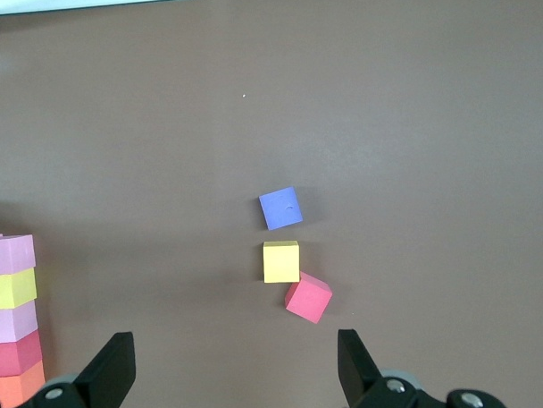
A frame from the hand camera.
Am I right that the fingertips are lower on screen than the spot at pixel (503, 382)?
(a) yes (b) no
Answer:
b
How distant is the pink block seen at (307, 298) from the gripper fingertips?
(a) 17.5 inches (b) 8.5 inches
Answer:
a
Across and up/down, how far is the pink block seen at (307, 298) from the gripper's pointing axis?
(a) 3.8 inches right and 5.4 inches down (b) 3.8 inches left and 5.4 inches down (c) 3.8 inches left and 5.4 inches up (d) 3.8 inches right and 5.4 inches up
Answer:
a
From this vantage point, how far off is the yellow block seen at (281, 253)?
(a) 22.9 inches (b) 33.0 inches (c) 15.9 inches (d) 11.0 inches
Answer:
a
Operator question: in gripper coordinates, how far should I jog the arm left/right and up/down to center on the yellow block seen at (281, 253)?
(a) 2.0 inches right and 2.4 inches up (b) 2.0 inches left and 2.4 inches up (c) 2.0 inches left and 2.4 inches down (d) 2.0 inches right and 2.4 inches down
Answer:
d
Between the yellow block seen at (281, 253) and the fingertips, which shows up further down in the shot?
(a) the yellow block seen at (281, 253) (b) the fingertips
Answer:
b
